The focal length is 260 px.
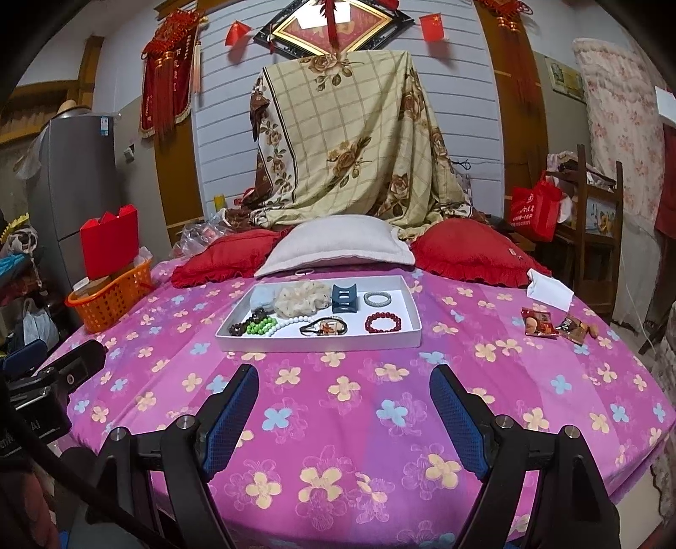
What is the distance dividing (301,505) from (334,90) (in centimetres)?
139.2

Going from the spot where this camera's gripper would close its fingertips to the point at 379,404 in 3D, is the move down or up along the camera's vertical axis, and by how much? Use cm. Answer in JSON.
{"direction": "down", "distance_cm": 9.0}

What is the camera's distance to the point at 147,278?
2.158 ft

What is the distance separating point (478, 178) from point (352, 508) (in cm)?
150.1

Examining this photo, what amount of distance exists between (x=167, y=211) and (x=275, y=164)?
85.6cm

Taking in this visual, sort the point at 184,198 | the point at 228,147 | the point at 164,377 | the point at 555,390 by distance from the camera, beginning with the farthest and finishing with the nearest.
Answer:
1. the point at 184,198
2. the point at 228,147
3. the point at 164,377
4. the point at 555,390

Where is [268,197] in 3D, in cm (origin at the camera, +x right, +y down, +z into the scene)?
(-36.1, -52.0, 120.7)

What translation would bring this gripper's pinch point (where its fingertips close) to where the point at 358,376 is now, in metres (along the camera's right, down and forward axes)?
(0.024, 0.067, 0.216)

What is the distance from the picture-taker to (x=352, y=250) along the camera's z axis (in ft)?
2.18

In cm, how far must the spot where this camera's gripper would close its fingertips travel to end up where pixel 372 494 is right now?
16.2

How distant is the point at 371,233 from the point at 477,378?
1.600 ft

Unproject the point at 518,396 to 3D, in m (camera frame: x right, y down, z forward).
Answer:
(0.230, 0.124, 0.262)

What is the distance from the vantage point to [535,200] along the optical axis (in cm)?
95.0

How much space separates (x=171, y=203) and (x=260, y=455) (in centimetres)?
168.6

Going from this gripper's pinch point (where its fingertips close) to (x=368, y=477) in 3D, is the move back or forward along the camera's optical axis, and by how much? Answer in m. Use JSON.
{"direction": "forward", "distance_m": 0.082}

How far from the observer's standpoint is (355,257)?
68.0cm

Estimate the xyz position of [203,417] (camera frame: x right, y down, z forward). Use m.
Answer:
(-0.046, 0.039, 0.072)

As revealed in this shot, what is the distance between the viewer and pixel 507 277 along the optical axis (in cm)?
52.6

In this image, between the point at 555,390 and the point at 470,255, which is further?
the point at 470,255

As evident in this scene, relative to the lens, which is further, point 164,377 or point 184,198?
point 184,198

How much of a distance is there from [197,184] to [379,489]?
1.66m

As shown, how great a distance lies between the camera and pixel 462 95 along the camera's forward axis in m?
0.96

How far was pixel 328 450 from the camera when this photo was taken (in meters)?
0.24

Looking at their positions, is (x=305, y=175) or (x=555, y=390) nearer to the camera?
(x=555, y=390)

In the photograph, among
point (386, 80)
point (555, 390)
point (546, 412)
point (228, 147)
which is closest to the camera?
point (546, 412)

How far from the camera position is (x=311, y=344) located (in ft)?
1.28

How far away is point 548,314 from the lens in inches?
15.34
